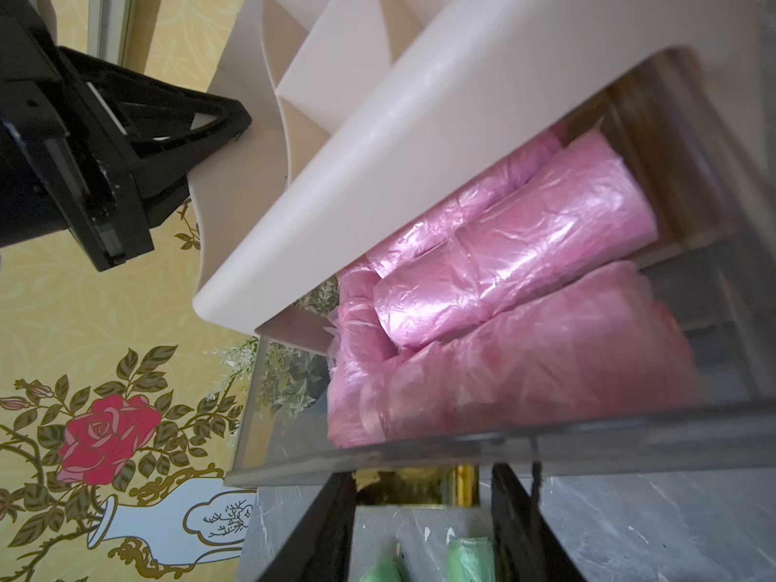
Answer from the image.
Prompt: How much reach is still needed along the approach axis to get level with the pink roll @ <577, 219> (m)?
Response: around 0.028 m

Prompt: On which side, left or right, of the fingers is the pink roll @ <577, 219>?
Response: right

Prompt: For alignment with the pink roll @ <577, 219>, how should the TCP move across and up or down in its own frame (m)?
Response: 0.044 m right, 0.064 m up

